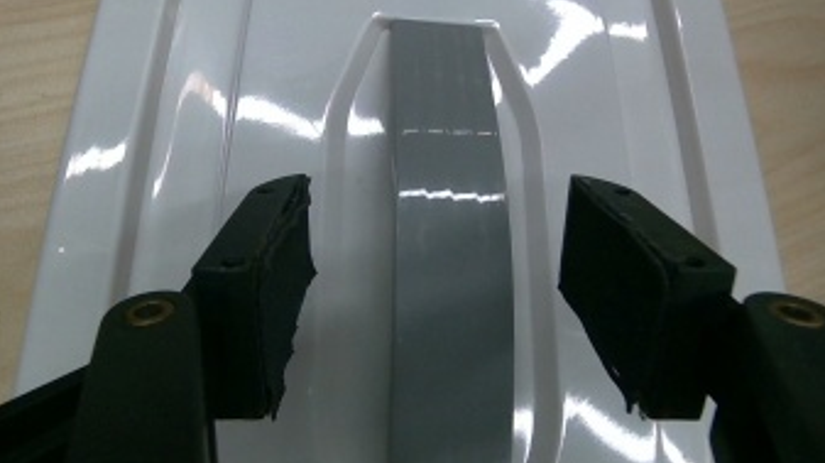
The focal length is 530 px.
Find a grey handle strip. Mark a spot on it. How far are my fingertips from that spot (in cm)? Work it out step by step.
Where the fingertips would meet: at (439, 226), depth ≈ 11.4 cm
Grey handle strip: at (444, 143), depth ≈ 13.2 cm
Ahead = object depth - fingertip depth = 13.2 - 11.4 = 1.8 cm
Right of the fingertips ≈ 0.3 cm
Down from the fingertips ≈ -1.9 cm
Distance = √(ahead² + right² + down²) = √(1.8² + 0.3² + (-1.9)²) = 2.6 cm
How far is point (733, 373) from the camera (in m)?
0.07
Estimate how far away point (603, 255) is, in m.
0.09
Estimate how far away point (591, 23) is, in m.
0.16
